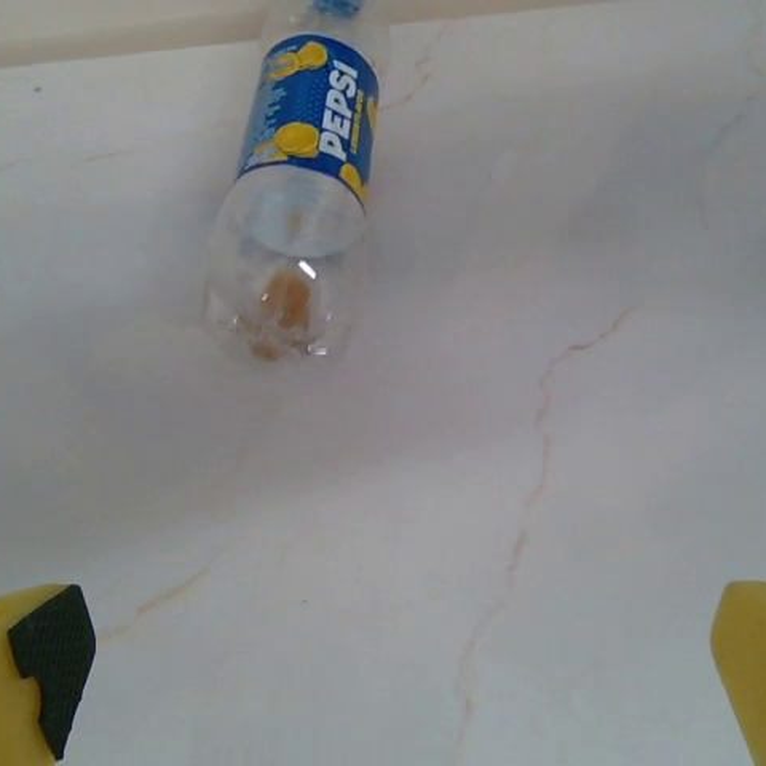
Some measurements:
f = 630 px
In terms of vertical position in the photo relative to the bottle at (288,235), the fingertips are further down.
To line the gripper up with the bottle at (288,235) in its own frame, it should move 40 millimeters to the left and 21 millimeters up.
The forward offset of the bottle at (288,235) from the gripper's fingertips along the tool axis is 161 millimeters.
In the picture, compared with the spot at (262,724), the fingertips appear higher.
